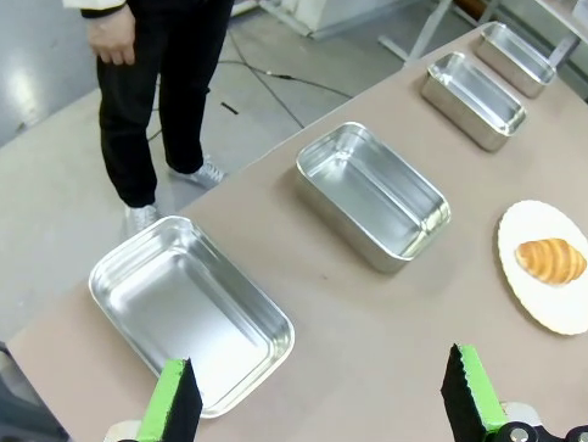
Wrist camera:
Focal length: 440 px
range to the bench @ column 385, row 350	47.6 centimeters
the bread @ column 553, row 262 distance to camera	56.4 centimeters
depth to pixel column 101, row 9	65.3 centimeters
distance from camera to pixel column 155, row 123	169.3 centimeters
